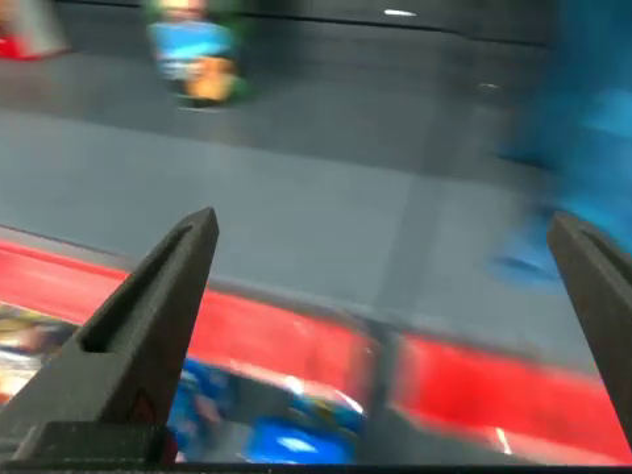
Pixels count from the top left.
From the camera, how far is the surface at (198, 179) (cm)? Answer in JSON. -> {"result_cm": 28.1}
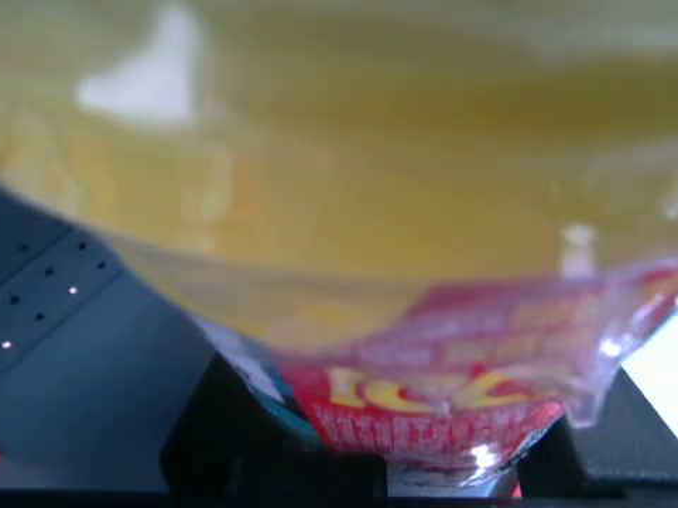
From the camera, how far is the surface at (10, 215) (cm)? Answer in JSON. -> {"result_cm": 24.5}
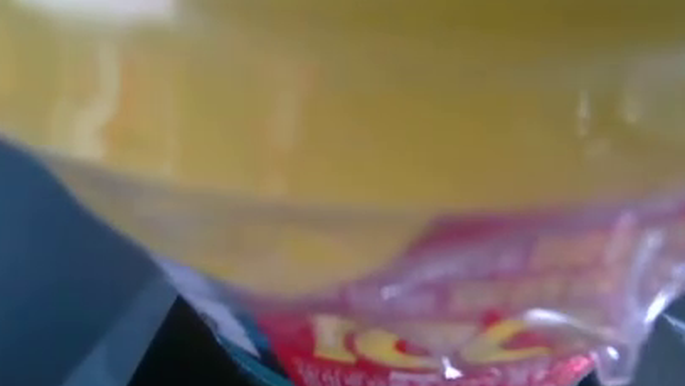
From the camera, how far is the surface at (53, 366) (cm)? Answer in JSON. -> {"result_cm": 25.0}
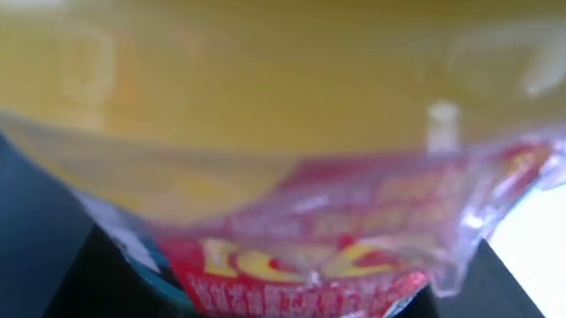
From the camera, how far is the surface at (2, 154) (cm)? Answer in JSON. -> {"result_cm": 27.3}
